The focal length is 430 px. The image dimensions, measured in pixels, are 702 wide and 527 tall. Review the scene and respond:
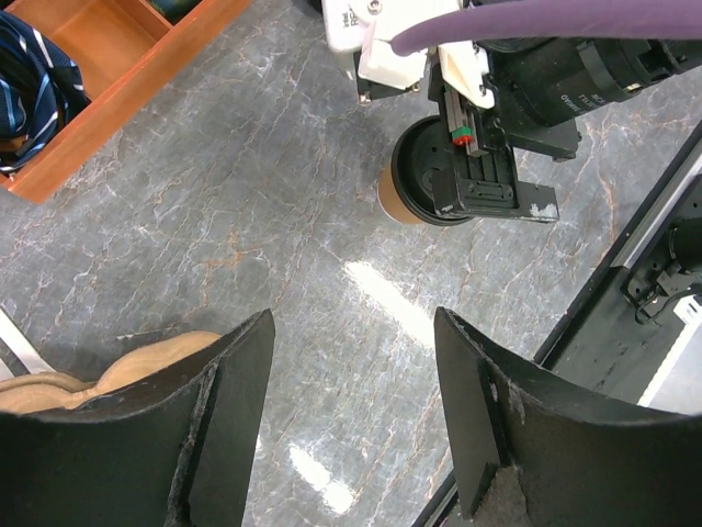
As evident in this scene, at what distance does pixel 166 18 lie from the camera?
34.5 cm

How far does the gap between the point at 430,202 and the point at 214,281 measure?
0.200 m

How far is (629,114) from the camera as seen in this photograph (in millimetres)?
514

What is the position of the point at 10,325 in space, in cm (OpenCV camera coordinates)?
(-27.4, 4.8, 33.6)

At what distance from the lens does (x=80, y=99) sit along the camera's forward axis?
31.6 centimetres

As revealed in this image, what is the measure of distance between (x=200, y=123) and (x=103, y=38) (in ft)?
0.338

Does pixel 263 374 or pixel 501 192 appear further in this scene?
pixel 501 192

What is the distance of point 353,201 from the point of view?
41.8 centimetres

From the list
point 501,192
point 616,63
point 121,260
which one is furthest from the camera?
point 121,260

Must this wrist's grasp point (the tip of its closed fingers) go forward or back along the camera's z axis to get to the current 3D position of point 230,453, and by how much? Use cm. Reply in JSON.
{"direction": "back", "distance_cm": 5.0}

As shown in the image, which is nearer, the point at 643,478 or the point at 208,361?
the point at 643,478

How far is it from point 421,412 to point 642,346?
28.0 centimetres

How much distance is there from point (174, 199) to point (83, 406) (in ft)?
1.106

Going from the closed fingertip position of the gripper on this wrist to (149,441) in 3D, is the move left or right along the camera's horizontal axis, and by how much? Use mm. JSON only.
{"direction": "left", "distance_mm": 28}

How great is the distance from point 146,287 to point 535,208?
0.311 metres

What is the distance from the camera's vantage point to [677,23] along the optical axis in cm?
7.8

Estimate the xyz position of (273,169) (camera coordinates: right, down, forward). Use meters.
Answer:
(-0.078, -0.089, 0.400)

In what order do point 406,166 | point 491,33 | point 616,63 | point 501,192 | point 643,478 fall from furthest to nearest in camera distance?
point 406,166, point 501,192, point 616,63, point 491,33, point 643,478

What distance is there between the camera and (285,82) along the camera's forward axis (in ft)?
1.336

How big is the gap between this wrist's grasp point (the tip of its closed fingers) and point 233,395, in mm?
57

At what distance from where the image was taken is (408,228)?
16.97 inches

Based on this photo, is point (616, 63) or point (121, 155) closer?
point (616, 63)

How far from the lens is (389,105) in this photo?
434 mm

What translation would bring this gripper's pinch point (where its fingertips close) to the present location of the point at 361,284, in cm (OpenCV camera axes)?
(0.6, 0.1, 26.6)

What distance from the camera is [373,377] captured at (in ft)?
1.355

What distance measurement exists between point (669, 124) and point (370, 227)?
416 mm

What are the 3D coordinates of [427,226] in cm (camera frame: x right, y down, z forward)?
(7.1, -3.9, 43.6)
